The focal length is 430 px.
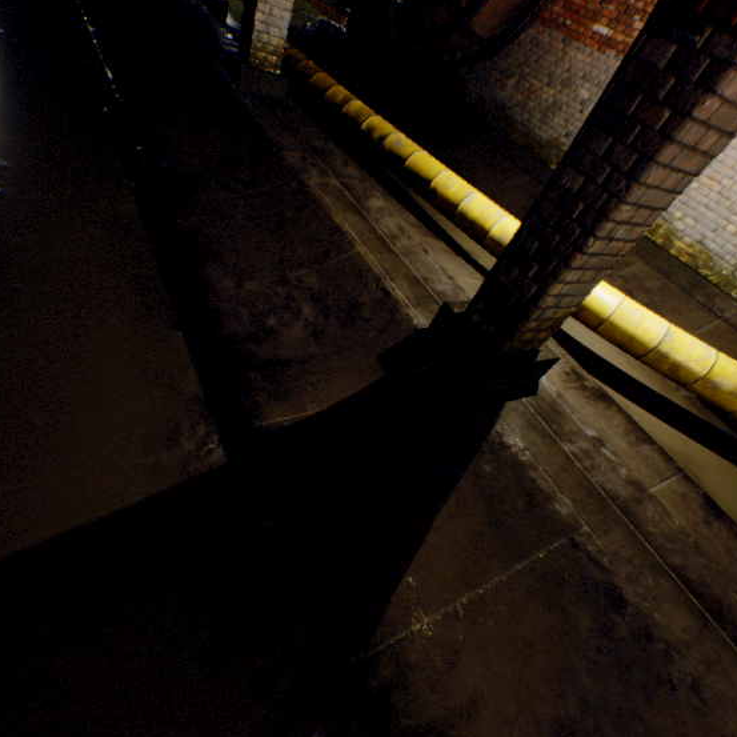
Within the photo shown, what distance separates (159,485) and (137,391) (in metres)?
0.63

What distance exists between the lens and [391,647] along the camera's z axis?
6.03 feet

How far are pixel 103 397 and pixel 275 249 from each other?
1.86 meters

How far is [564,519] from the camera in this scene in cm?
228

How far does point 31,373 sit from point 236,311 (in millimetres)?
1249

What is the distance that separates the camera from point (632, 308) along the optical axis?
13.7 feet

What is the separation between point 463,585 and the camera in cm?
211

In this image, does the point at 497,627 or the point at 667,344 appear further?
the point at 667,344

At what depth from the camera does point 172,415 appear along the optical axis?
7.78 feet

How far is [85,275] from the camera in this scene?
287 cm

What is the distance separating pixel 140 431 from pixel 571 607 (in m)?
2.35

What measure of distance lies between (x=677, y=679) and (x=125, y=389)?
304 centimetres

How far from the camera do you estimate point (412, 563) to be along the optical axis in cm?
212

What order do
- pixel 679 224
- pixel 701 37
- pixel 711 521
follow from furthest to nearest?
1. pixel 679 224
2. pixel 711 521
3. pixel 701 37

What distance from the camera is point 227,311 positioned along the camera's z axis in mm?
2949

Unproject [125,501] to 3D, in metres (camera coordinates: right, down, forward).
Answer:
(-1.16, 0.64, 1.96)

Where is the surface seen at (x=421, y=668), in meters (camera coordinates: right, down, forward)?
(0.22, 1.30, 1.82)

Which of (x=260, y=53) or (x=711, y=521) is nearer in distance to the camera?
(x=711, y=521)

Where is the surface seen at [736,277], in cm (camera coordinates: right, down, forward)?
(471, -116, 577)

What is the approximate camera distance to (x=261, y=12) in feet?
16.3

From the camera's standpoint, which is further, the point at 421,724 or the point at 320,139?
the point at 320,139

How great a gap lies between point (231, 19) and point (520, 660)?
1275 centimetres

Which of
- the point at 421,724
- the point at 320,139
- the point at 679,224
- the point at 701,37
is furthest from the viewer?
the point at 679,224
